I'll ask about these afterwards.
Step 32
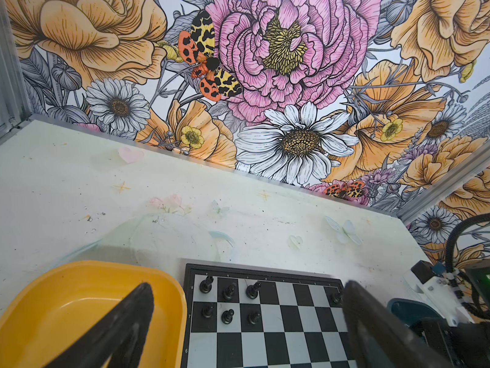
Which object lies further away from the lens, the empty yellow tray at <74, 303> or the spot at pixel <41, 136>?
the spot at pixel <41, 136>

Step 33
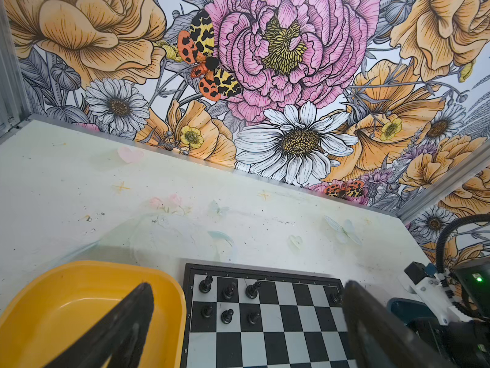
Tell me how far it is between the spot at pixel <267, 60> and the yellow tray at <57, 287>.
47.8 centimetres

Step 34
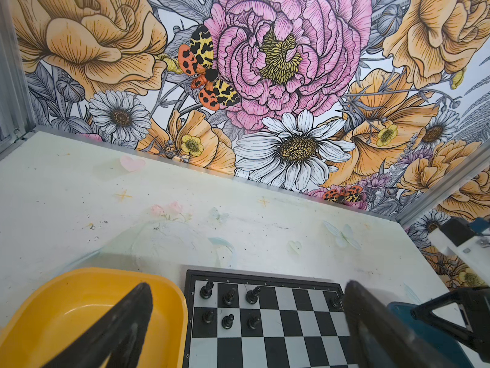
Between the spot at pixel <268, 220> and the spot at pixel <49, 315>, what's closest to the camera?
the spot at pixel <49, 315>

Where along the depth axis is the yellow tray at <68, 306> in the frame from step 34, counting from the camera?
26.1 centimetres

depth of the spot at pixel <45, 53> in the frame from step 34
39.8 centimetres

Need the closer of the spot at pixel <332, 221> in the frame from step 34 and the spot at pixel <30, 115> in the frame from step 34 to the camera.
the spot at pixel <30, 115> in the frame from step 34

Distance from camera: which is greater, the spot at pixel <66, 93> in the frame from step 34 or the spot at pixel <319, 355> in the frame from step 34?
the spot at pixel <66, 93> in the frame from step 34

